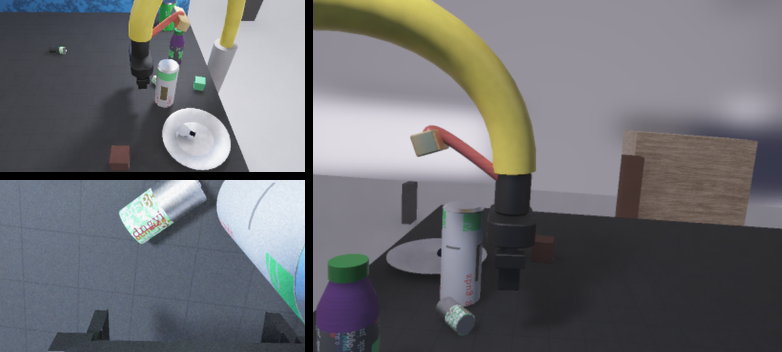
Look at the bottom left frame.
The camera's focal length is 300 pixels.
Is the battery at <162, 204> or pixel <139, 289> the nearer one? the battery at <162, 204>
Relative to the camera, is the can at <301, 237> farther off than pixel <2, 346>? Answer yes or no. no
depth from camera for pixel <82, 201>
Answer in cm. 20.3 centimetres
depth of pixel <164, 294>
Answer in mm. 224 millimetres
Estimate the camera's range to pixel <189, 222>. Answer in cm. 20.5 centimetres
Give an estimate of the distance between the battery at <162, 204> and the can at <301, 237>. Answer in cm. 10.8 centimetres
